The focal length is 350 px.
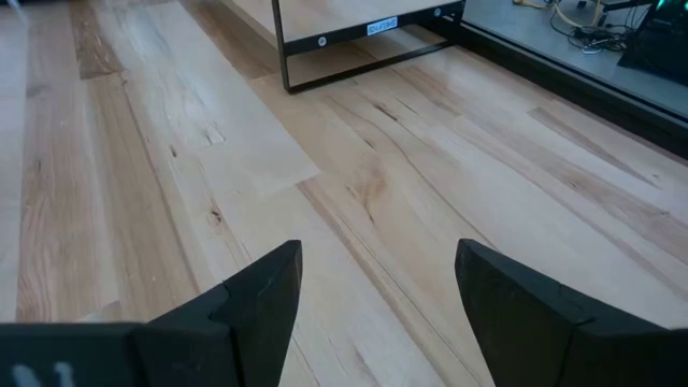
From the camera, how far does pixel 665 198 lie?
0.723ft

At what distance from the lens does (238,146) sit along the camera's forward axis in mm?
260

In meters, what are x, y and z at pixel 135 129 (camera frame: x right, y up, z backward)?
(-0.167, 0.052, -0.275)

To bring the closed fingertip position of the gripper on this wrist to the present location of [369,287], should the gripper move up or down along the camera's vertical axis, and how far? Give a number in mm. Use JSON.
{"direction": "down", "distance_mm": 29}

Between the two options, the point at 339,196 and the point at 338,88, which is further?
the point at 338,88

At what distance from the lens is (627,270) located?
0.184m

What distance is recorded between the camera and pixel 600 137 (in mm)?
266

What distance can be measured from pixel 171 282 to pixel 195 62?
258 mm

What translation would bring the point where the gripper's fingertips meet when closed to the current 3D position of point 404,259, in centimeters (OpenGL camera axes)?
(2.1, -1.7, -8.1)

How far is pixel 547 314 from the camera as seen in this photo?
2.51 inches

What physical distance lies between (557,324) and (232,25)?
1.517ft

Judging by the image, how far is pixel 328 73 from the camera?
33.2 cm

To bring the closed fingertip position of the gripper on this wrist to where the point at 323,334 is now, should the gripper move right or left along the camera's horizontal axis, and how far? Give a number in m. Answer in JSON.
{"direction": "left", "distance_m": 0.021}

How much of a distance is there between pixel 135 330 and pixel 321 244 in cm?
16.2

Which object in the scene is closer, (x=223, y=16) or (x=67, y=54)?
(x=67, y=54)

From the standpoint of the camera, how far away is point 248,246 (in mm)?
197

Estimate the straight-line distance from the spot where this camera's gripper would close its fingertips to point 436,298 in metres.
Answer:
0.081

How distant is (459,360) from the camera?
0.153m

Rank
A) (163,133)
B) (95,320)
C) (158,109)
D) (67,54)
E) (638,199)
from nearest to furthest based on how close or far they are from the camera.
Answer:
1. (95,320)
2. (638,199)
3. (163,133)
4. (158,109)
5. (67,54)

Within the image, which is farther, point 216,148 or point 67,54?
point 67,54

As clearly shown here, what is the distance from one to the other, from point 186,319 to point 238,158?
0.664 ft

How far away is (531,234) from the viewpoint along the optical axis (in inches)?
7.92

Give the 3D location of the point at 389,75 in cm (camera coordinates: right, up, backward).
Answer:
(4.2, 11.3, -33.3)

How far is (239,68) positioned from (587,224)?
0.319 m

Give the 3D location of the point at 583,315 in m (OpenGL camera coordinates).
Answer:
(0.041, -0.021, -0.060)

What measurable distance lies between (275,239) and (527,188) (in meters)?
0.164

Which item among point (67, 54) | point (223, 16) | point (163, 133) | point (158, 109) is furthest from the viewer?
point (223, 16)
